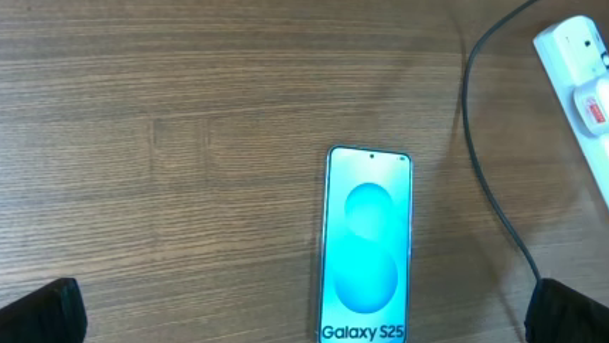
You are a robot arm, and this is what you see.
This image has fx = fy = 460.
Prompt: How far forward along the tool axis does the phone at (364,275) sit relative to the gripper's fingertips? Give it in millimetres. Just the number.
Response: 188

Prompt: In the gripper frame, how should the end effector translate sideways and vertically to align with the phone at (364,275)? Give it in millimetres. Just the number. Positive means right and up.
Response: 39, -165

